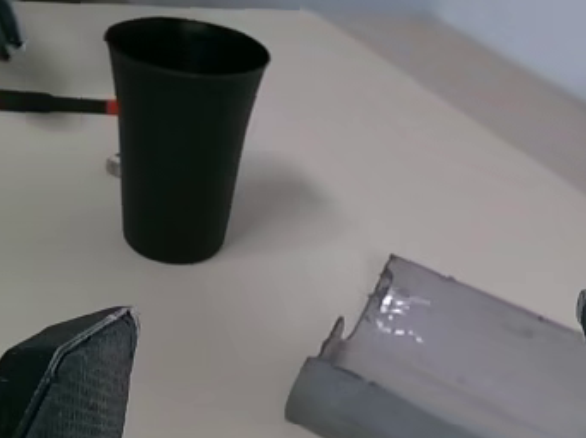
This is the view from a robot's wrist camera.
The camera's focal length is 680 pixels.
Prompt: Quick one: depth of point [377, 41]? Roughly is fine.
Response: 83 centimeters

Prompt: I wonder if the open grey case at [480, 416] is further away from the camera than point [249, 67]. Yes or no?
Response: no

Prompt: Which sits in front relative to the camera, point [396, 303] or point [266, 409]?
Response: point [266, 409]

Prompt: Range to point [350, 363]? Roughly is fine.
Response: 33 centimeters

